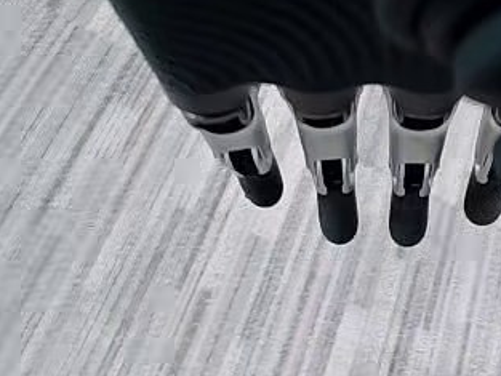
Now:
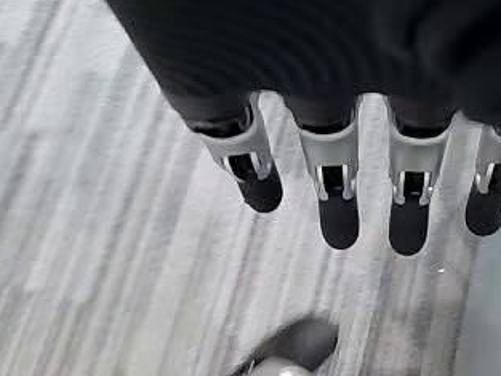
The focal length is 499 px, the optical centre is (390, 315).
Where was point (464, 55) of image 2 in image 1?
on the gripper
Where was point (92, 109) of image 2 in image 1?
[270, 243]
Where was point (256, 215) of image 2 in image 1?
[402, 342]
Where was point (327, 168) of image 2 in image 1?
on the gripper
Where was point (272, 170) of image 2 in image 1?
on the gripper
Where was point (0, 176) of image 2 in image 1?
[192, 302]
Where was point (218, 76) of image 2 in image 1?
on the gripper
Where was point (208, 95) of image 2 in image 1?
on the gripper
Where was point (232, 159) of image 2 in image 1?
on the gripper
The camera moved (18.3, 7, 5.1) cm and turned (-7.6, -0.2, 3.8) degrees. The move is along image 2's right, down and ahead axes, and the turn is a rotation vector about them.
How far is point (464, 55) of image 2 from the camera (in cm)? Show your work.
Same point in image 1: it moves with the camera, so can't triangulate
Depth ≈ 6.1 cm
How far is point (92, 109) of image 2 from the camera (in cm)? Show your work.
Same point in image 1: (270, 243)
Lens distortion: small
With the camera's turn undone = (270, 243) rotated by (7.6, 0.2, -3.8) degrees = (262, 182)
Parallax in x = 262 - 92 = 170 px
Pixels from centre = 262 - 390 = -128 px
Depth = (focal length × move right - pixels from centre × move ahead) / parallax = (499 × 18.3 - (-128) × 5.1) / 170 = (9131.7 - (-652.8)) / 170 = 9784.5 / 170 = 57.6 cm
